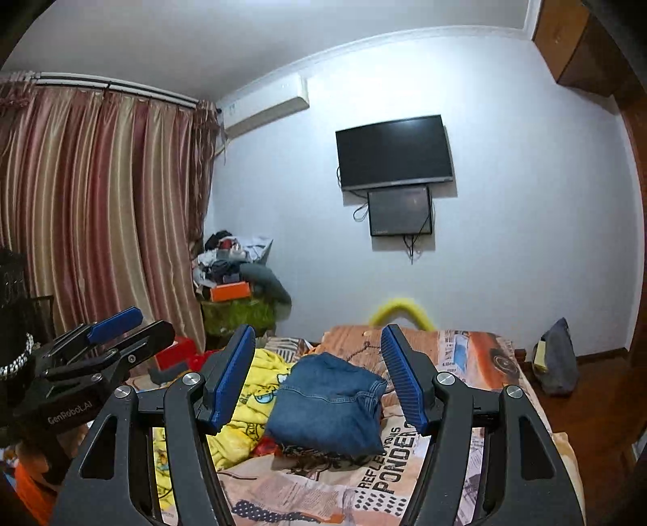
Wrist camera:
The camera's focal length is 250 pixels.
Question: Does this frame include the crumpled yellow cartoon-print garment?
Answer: yes

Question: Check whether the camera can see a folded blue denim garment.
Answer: yes

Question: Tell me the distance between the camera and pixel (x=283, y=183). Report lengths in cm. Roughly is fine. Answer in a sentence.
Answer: The picture puts pixel (x=283, y=183) at a depth of 183 cm.

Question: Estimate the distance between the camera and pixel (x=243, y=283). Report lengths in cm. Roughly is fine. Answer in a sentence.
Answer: The distance between the lens and pixel (x=243, y=283) is 163 cm.

